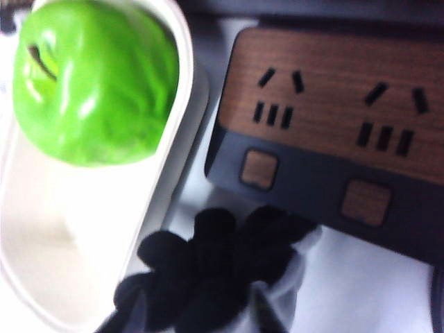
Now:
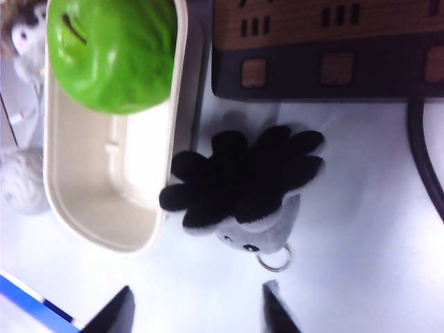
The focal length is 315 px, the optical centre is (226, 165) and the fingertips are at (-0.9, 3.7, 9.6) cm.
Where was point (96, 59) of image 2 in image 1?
[64, 109]
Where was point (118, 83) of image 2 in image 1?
[86, 145]
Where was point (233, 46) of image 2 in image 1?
[240, 128]
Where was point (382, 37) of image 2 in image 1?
[434, 186]
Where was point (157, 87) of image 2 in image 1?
[138, 150]
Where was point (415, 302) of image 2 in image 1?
out of view
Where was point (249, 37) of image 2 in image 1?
[262, 125]
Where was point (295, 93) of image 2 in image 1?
[306, 212]
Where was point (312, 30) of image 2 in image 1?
[343, 144]
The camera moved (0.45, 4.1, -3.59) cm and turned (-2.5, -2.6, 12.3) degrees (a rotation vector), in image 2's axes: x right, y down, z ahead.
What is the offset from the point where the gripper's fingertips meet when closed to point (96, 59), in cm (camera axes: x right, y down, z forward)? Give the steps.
Same point in image 1: (64, 109)
Lens distortion: small
Corrected for the turn = (64, 109) rotated by (2.5, 2.6, -12.3) degrees = (71, 130)
Disparity in y = 130 − 59 = 71 px
Pixels from centre = 130 − 165 = -35 px
Depth = (focal length × move down − pixels from centre × move ahead) / disparity = (315 × 4.1 − (-35) × (-3.59)) / 71 = (1291.5 − 125.65) / 71 = 1165.85 / 71 = 16.4 cm
Right of the camera = (x − centre x) × depth / focal length = (96 − 226) × 16.4 / 315 = -6.8 cm
Down from the camera = (y − centre y) × depth / focal length = (59 − 165) × 16.4 / 315 = -5.5 cm
Offset = (right, down, depth) − fingertips = (-6.8, -5.5, 16.4) − (-0.9, 3.7, 9.6) = (-5.9, -9.2, 6.8) cm
Between the fingers? no
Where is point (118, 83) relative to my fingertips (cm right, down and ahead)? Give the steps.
Same point in image 1: (86, 145)
Lens distortion: small
Corrected for the turn = (86, 145) rotated by (2.5, 2.6, -12.3) degrees = (100, 160)
Disparity in y = 160 − 83 = 77 px
Pixels from centre = 160 − 165 = -5 px
Depth = (focal length × move down − pixels from centre × move ahead) / disparity = (315 × 4.1 − (-5) × (-3.59)) / 77 = (1291.5 − 17.95) / 77 = 1273.55 / 77 = 16.5 cm
Right of the camera = (x − centre x) × depth / focal length = (118 − 226) × 16.5 / 315 = -5.7 cm
Down from the camera = (y − centre y) × depth / focal length = (83 − 165) × 16.5 / 315 = -4.3 cm
Offset = (right, down, depth) − fingertips = (-5.7, -4.3, 16.5) − (-0.9, 3.7, 9.6) = (-4.8, -8.0, 6.9) cm
Between the fingers? no
